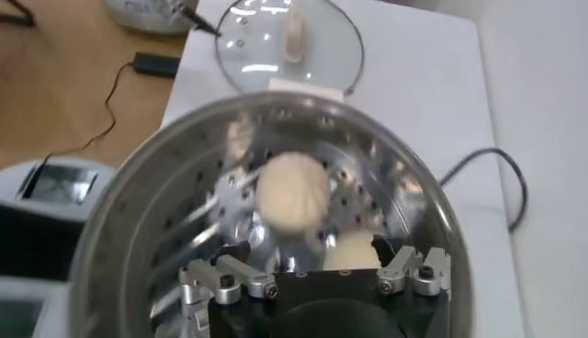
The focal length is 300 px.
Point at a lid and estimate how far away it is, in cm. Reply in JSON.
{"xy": [252, 55], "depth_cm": 54.7}
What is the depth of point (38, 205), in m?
0.862
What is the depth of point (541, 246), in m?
0.428
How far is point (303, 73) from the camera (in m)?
0.528
